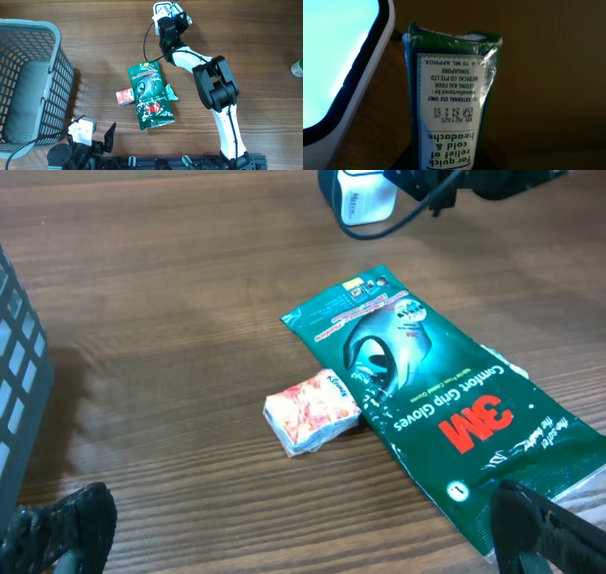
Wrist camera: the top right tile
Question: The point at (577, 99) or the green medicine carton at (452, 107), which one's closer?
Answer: green medicine carton at (452, 107)

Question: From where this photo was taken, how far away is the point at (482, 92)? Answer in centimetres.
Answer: 6.4

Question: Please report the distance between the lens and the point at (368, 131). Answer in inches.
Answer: 6.6

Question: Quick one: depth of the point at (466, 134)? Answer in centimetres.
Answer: 6.6

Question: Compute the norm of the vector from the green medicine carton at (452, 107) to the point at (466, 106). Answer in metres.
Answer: 0.005

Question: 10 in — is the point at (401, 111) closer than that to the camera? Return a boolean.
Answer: True

